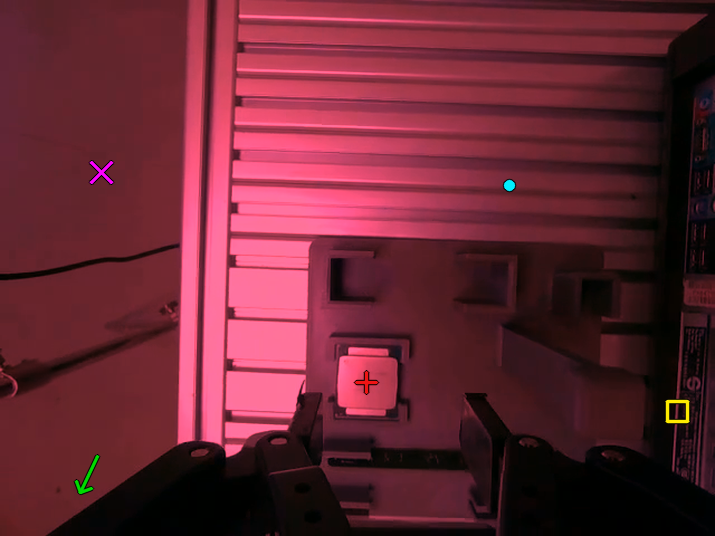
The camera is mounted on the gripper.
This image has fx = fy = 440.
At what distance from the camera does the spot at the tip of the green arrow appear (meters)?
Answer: 1.198
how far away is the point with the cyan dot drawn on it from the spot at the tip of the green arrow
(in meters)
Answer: 1.405
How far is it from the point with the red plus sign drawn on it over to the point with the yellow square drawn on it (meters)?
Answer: 0.222
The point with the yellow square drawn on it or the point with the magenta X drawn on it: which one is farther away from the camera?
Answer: point with the magenta X drawn on it
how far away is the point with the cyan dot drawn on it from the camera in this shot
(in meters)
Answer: 0.327
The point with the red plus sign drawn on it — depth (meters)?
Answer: 0.312
